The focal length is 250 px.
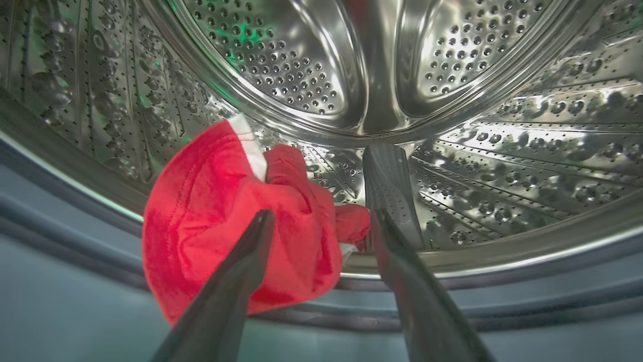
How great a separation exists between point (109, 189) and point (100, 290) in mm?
63

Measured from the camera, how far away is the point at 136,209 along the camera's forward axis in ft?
0.50

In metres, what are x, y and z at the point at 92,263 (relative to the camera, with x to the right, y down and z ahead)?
(-0.120, 0.047, 0.123)

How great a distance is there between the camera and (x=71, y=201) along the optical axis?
129 millimetres

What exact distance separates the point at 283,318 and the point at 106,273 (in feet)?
0.32

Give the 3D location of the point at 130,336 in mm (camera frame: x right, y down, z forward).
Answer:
(-93, 79, 114)

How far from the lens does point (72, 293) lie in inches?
4.31

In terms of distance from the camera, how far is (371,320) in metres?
0.14

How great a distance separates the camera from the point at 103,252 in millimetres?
129

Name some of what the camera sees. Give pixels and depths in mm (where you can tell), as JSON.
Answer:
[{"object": "drum", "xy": [301, 60]}, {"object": "ribbed steel paddle", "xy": [389, 181]}, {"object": "grey gasket", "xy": [61, 281], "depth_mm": 108}]

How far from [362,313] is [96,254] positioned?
150 millimetres

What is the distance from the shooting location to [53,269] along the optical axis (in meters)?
0.11

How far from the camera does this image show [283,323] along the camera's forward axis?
138mm

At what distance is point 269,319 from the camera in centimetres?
13.8
